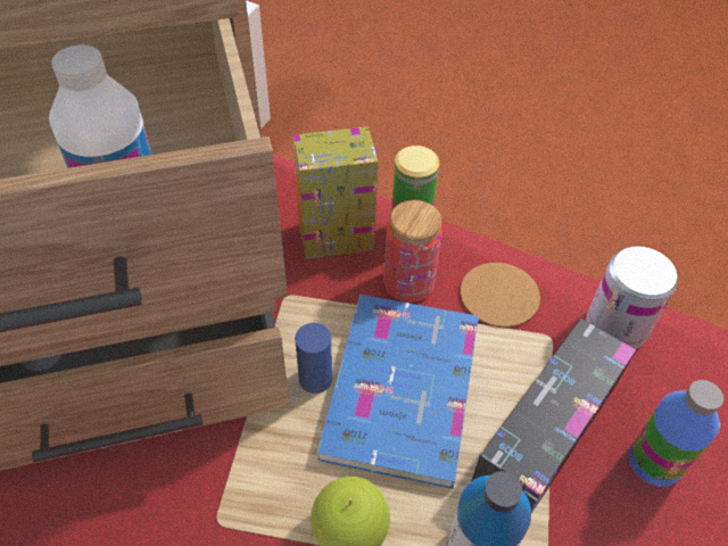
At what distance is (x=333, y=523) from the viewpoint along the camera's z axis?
678mm

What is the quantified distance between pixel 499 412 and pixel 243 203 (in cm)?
48.6

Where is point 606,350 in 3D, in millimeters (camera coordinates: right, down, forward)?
(258, 83, 795)

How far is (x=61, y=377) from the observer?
0.669m

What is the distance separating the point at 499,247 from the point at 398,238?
200mm

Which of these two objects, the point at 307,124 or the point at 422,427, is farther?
the point at 307,124

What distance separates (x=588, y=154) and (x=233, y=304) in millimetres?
2140

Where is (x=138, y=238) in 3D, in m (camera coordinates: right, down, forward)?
(-0.133, -0.020, 0.438)

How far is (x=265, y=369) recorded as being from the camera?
737mm

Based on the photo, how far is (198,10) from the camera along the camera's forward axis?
453 mm

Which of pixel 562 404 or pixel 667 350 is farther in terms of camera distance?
pixel 667 350

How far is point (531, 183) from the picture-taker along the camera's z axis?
7.714 ft

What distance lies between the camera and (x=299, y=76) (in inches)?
105.10

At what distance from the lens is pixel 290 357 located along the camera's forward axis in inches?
33.98

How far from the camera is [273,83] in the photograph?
264.2 cm

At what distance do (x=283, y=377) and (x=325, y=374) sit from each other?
0.221ft
